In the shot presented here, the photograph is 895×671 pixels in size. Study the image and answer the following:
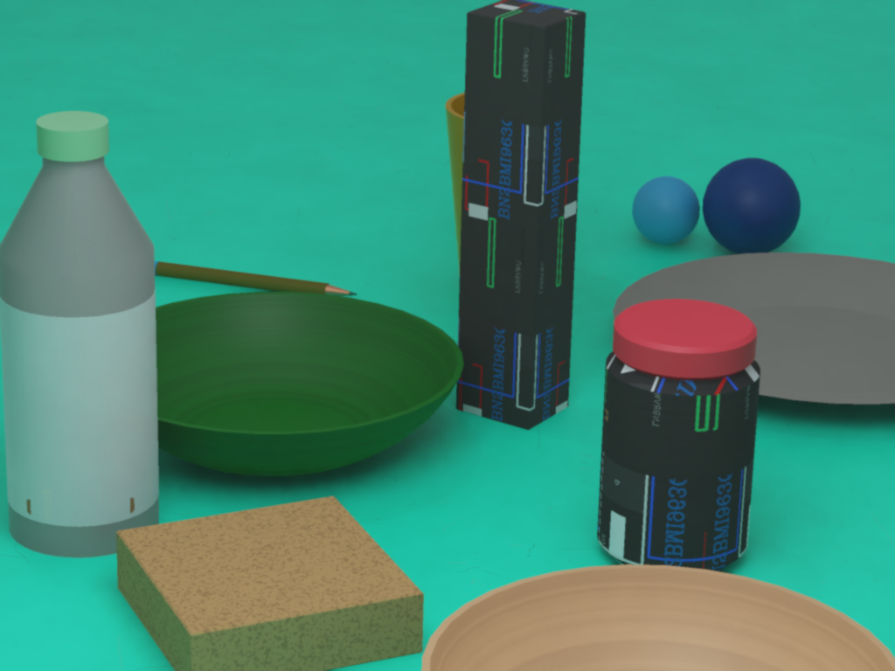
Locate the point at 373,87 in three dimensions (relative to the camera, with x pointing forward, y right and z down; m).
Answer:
(1.819, -0.052, -0.174)

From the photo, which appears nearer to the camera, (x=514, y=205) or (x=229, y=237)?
(x=514, y=205)

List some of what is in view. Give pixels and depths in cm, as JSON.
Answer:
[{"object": "box", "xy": [519, 209], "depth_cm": 122.7}]

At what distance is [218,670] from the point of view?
3.322ft

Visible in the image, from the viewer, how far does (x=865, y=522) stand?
1.176 m

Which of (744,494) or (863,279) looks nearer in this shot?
(744,494)

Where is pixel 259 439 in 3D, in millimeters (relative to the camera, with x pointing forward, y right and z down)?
(1148, -84, 46)

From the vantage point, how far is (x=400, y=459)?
122.8 centimetres

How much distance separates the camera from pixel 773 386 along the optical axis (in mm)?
1308

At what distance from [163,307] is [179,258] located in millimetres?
196

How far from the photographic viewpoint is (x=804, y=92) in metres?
1.835

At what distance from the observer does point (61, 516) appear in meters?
1.116

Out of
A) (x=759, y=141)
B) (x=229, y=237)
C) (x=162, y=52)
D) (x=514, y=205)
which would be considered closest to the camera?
(x=514, y=205)

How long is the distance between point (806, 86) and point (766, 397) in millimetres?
585

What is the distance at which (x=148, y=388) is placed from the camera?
111.6 centimetres

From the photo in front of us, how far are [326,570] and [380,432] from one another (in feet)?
0.413

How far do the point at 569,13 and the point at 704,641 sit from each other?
0.336m

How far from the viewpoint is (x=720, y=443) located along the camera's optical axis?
3.583 ft
